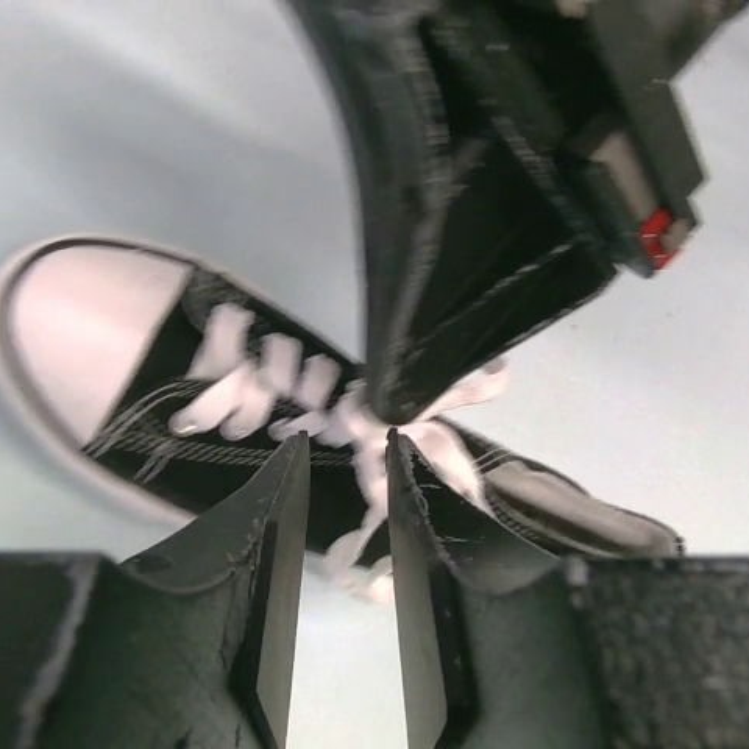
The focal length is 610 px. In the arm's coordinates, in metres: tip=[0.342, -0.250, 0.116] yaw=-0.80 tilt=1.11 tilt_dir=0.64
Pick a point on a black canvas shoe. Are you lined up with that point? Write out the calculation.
Black canvas shoe: at (158, 375)
Where the gripper would land if lowered vertically: (282, 475)
Error right in the image ≈ -0.048 m
Error up in the image ≈ 0.030 m
Image right, in the arm's axes = (cos(yaw), sin(yaw)) = (cos(-0.80), sin(-0.80)) = (0.697, -0.717)
Image up, in the arm's axes = (-sin(yaw), cos(yaw)) = (0.717, 0.697)
Move = error right × image right + error up × image up = -0.048 × (0.697, -0.717) + 0.030 × (0.717, 0.697) = (-0.012, 0.055) m
Target = tip + move = (0.342, -0.250) + (-0.012, 0.055) = (0.330, -0.195) m
Length of the move = √((-0.012)² + 0.055²) = 0.056 m
Lined up (within 0.02 m)? 0.056 ≥ 0.02, so no
